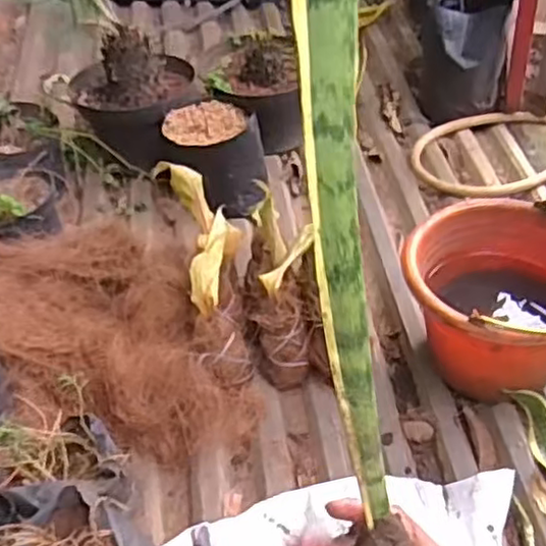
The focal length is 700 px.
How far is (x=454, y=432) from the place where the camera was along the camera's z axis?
917 millimetres

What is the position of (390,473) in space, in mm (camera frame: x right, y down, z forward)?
(155, 265, 890)

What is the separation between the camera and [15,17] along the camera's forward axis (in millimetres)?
1872

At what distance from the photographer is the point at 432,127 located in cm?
147.9

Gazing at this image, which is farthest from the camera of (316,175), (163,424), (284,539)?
(163,424)

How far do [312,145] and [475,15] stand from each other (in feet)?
3.939

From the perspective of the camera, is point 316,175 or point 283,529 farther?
point 283,529

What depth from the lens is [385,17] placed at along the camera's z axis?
1877mm

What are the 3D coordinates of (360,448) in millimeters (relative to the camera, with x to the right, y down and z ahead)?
(49, 98, 379)

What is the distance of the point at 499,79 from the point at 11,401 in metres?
1.074

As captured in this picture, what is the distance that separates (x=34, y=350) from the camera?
0.957m

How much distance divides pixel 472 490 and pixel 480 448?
0.107 meters

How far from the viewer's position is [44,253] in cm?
103.6

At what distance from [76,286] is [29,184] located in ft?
0.827

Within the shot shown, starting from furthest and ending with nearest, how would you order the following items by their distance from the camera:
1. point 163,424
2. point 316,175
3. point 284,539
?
point 163,424
point 284,539
point 316,175

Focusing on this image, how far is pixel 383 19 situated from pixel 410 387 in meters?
1.198

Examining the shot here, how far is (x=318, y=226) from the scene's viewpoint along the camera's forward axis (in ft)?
1.122

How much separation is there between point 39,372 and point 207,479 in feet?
0.830

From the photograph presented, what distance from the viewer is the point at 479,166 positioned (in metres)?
1.368

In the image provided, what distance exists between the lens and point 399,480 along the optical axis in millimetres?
846

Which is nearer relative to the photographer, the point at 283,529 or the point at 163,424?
the point at 283,529

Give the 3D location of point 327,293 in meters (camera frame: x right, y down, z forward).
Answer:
(0.029, 0.011, 0.354)
